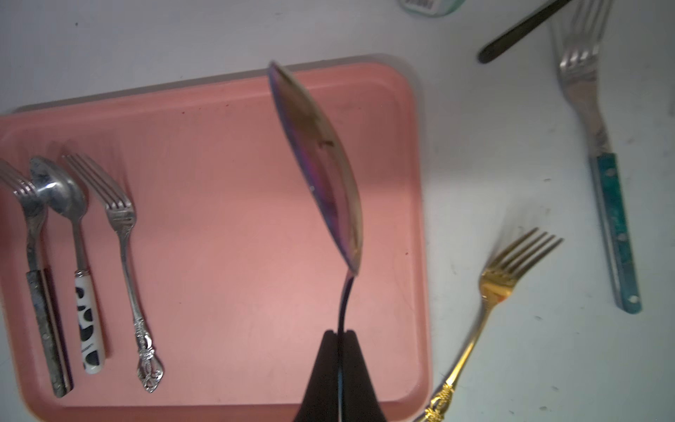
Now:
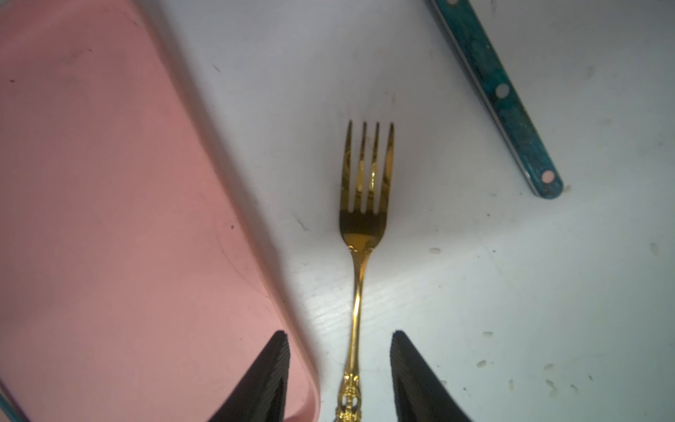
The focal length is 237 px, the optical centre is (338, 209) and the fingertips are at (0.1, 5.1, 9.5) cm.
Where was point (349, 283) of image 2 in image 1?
[471, 321]
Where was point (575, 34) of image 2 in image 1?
out of view
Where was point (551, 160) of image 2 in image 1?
[638, 290]
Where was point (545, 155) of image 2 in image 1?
[636, 285]
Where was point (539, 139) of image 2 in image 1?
[635, 274]
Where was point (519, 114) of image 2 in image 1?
[627, 254]
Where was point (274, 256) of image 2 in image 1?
[425, 284]
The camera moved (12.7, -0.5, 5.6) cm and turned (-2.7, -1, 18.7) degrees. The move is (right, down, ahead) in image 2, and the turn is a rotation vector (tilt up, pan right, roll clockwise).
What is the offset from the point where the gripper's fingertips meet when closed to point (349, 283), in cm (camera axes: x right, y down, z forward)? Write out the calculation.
Match in image 1: (471, 321)
Lens distortion: small
With the camera's turn undone = (471, 321) rotated by (2.7, 1, -18.7) degrees = (501, 260)
Parallax in x = 501 − 349 = 152 px
Pixels from centre = 501 − 338 = 163 px
Depth = (focal length × move right − pixels from centre × move ahead) ÷ parallax = (237 × 12.7 − 163 × 5.6) ÷ 152 = (3009.9 − 912.8) ÷ 152 = 2097.1 ÷ 152 = 13.8 cm
Right of the camera ≈ 0.7 cm
Down from the camera ≈ 4.1 cm
Offset = (right, down, depth) − fingertips = (0.7, 4.1, 13.8) − (0.1, 5.1, 9.5) = (0.6, -1.0, 4.3) cm
Between the fingers? no
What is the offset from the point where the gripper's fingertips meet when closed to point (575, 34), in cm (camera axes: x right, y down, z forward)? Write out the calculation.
Match in image 1: out of view, so can't triangulate
Depth ≈ 11.5 cm
Right of the camera ≈ 11.5 cm
Down from the camera ≈ -7.9 cm
Offset = (right, down, depth) − fingertips = (11.5, -7.9, 11.5) − (0.1, 5.1, 9.5) = (11.4, -13.0, 2.0) cm
Between the fingers? no
